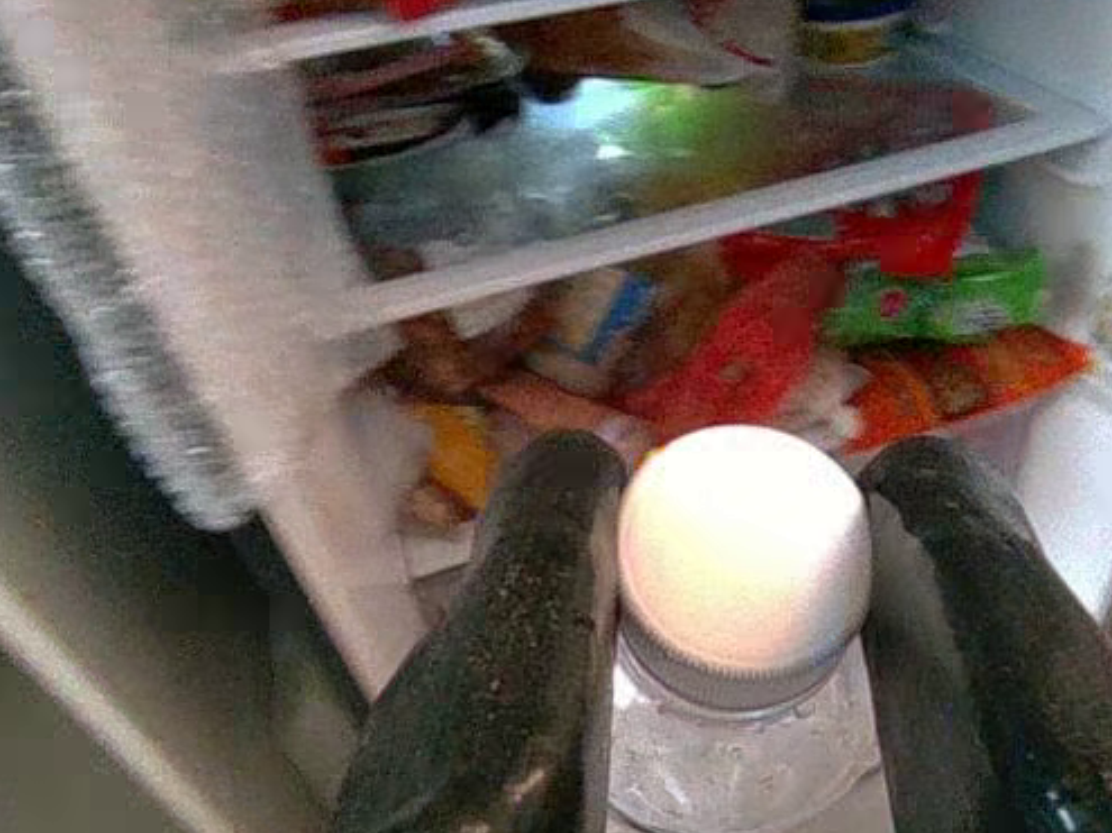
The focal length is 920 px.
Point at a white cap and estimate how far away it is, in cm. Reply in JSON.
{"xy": [742, 519], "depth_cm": 9.1}
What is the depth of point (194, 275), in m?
0.245
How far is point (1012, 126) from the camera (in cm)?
46.5
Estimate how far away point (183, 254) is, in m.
0.239
